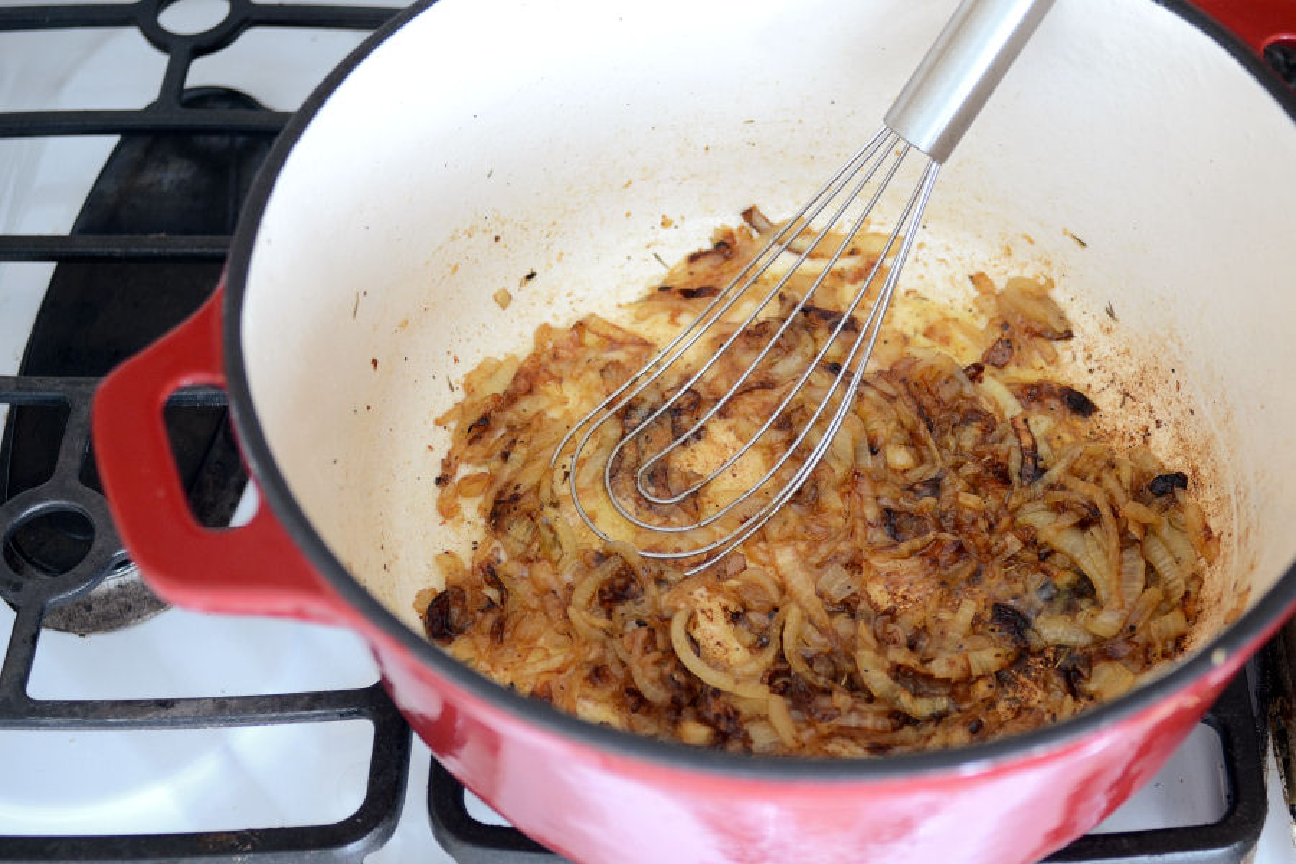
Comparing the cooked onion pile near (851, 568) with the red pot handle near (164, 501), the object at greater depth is the cooked onion pile.
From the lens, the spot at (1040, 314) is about 551 mm away.
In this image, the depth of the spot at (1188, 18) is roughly 461 mm.
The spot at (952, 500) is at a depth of 513 mm.
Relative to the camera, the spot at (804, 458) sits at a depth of 528 mm.
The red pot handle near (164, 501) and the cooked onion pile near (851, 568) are 204 mm apart.
